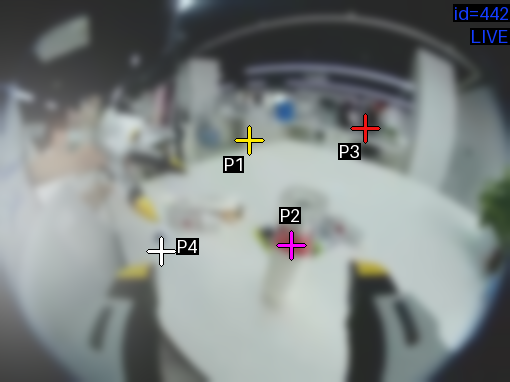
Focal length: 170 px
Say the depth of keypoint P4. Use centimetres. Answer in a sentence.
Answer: That's 26 cm.
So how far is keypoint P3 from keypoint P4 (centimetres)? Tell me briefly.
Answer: About 408 cm.
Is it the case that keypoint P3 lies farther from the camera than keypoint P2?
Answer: Yep.
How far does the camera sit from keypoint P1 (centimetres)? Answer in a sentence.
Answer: That's 311 cm.
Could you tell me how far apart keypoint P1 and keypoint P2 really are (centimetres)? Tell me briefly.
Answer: approx 313 cm
